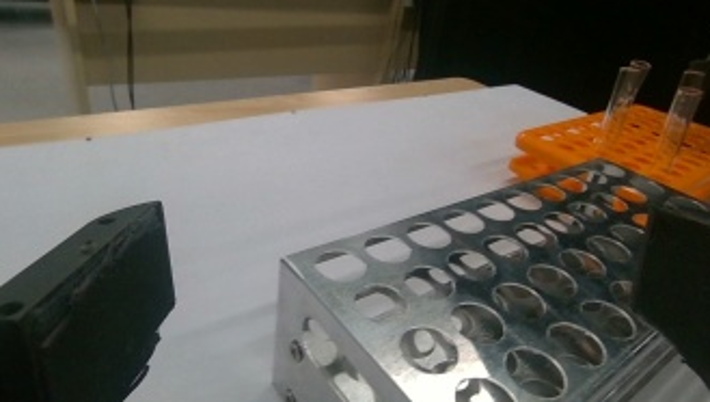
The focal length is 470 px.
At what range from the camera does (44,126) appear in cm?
44.1

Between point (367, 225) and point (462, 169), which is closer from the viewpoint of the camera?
point (367, 225)

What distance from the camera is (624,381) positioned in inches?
6.15

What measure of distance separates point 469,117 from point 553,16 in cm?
93.0

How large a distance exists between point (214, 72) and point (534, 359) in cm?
173.2

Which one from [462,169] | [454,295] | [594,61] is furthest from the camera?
[594,61]

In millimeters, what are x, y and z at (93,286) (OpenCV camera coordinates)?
(-37, 12, 66)

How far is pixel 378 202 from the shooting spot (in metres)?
0.368

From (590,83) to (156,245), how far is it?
1369 millimetres

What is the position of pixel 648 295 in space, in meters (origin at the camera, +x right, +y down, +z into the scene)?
(0.056, 0.018, 0.089)

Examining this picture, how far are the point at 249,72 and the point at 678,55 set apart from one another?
134.5cm

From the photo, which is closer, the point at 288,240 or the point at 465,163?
the point at 288,240

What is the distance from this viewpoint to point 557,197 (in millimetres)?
252

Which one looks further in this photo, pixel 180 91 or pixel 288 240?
pixel 180 91

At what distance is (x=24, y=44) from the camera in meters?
2.741

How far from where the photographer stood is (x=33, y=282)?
6.0 cm

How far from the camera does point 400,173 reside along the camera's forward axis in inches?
16.35

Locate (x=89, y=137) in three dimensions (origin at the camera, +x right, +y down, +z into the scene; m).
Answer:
(-0.226, -0.054, 0.396)

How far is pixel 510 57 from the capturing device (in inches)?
56.82

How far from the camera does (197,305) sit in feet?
0.810

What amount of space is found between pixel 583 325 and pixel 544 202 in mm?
91

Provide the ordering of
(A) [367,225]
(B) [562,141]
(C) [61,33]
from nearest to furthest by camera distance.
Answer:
(A) [367,225] → (B) [562,141] → (C) [61,33]

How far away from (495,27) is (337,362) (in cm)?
149.6
